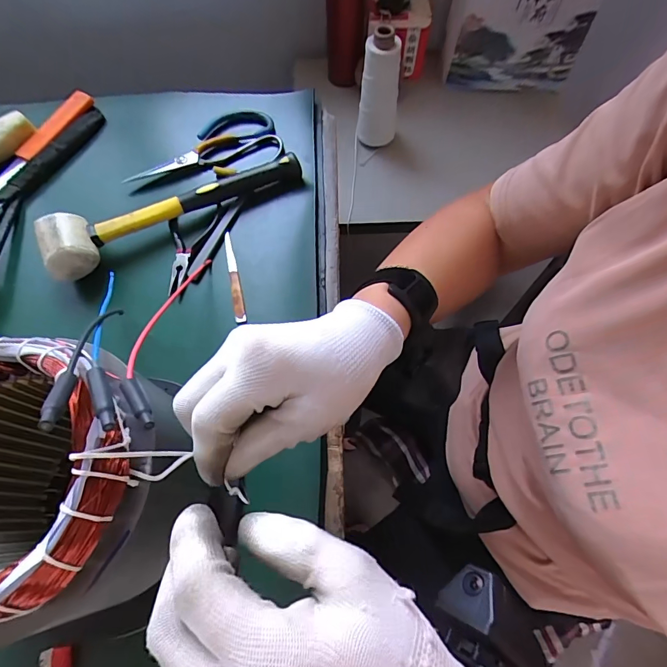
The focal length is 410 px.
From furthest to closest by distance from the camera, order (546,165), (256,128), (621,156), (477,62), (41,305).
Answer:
(477,62) > (256,128) > (41,305) > (546,165) > (621,156)

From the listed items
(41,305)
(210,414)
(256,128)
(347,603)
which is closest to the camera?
(347,603)

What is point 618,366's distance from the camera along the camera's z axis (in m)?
0.23

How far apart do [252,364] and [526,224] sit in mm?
228

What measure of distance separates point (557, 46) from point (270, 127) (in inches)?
22.61

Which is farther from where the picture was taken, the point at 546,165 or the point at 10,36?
the point at 10,36

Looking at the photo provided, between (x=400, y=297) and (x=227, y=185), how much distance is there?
29.4cm

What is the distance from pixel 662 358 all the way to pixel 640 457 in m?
0.05

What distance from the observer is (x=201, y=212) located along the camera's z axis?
0.46 metres

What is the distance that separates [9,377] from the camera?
0.24 metres

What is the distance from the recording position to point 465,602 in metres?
0.21

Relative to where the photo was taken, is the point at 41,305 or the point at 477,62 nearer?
the point at 41,305

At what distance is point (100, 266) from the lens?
448 mm

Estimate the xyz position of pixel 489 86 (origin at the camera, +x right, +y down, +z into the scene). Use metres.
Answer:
(0.301, -0.476, 0.791)

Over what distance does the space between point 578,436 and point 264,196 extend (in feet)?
1.32

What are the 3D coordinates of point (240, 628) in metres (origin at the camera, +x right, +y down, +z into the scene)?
(-0.031, 0.098, 0.136)

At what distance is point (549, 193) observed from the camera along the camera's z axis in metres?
0.28

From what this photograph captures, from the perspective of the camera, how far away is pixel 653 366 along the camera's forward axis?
0.22 m

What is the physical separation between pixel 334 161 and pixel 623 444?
420 mm

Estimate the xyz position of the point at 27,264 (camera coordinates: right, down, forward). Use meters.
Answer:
(-0.340, -0.076, 0.456)

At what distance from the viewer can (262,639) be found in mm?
135

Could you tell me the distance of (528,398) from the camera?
26.8 cm
